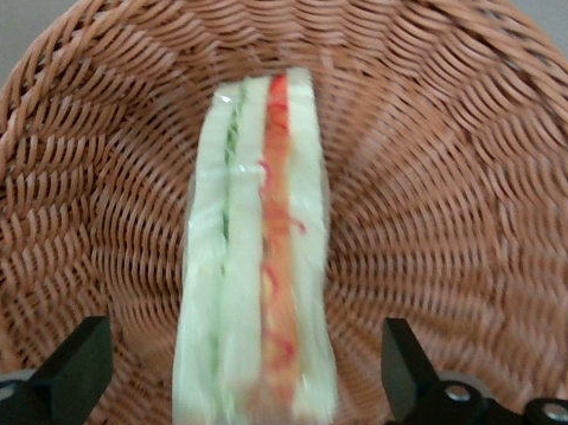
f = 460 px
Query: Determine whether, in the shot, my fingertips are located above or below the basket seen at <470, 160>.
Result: below
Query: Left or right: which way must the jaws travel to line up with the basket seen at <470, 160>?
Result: right
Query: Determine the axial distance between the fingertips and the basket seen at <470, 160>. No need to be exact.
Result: 7 centimeters
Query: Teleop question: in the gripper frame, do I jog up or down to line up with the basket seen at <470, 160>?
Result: up
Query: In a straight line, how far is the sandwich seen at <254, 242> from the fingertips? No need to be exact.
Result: 3 centimeters
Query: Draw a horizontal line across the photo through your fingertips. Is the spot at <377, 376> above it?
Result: no
